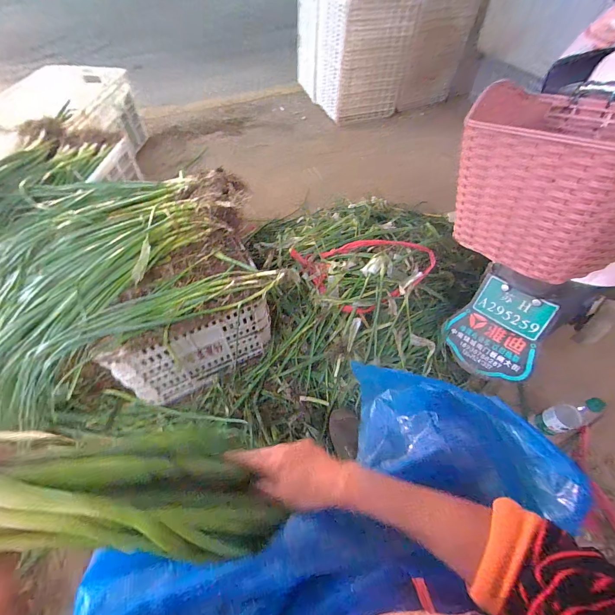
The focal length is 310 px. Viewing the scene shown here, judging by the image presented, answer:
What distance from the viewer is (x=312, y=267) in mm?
907

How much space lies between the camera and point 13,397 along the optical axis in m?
0.746

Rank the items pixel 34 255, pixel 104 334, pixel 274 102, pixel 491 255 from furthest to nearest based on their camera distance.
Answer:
1. pixel 274 102
2. pixel 34 255
3. pixel 104 334
4. pixel 491 255

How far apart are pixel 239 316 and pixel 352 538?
546mm

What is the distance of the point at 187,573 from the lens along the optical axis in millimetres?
338

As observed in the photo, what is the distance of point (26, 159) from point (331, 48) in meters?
1.204

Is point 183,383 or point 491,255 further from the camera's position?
point 183,383

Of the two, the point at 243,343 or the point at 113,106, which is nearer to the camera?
the point at 243,343

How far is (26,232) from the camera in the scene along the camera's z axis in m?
0.825

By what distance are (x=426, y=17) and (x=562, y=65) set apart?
1.973 ft

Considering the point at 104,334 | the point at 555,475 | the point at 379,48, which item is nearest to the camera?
the point at 555,475

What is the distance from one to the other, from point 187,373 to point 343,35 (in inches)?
53.74

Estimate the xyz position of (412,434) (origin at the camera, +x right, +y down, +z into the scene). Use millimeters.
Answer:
(154, 185, 460)

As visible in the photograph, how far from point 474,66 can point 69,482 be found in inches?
66.45

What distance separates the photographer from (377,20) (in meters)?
1.152

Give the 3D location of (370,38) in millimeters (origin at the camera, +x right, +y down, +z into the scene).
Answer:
(243, -1037, 1212)

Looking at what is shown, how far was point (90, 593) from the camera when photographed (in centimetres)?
33.8

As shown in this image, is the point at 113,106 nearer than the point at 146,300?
No

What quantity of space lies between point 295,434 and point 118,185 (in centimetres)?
86.6

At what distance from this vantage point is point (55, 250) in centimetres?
78.1

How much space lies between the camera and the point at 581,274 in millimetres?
498

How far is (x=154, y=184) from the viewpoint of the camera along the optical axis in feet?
2.943

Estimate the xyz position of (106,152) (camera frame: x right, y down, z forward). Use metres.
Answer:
(-0.673, -0.520, 1.051)
